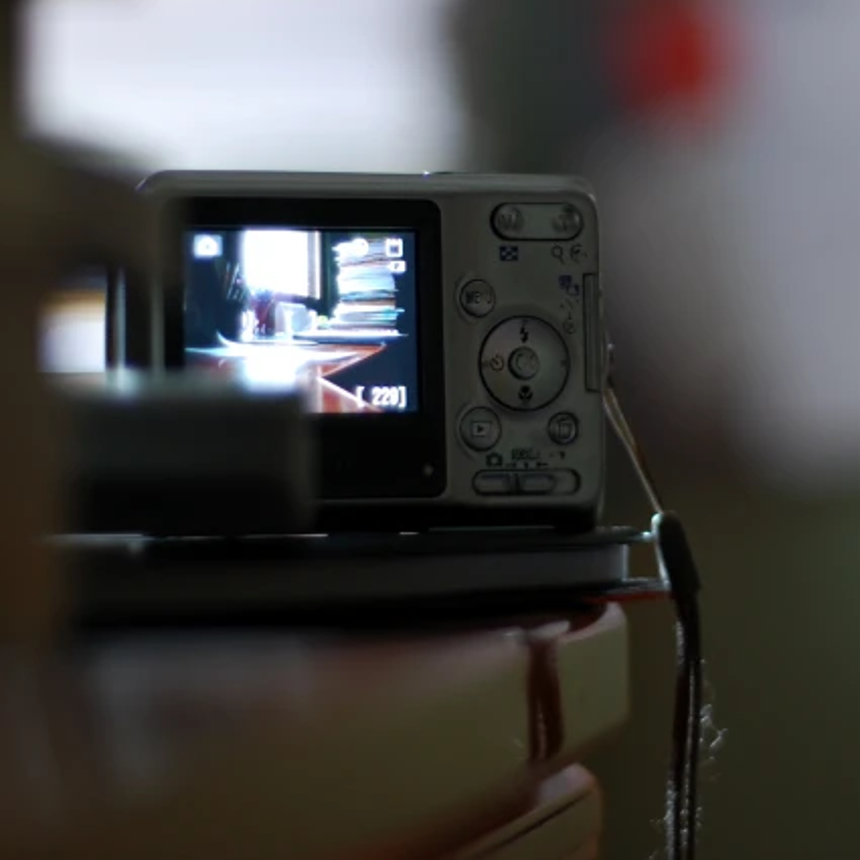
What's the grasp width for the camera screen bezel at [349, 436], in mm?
46
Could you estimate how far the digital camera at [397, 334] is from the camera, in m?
0.362
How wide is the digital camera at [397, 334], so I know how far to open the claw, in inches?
3.3
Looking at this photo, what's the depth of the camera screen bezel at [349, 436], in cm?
35.8
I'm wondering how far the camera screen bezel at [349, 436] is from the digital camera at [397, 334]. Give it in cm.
1.8
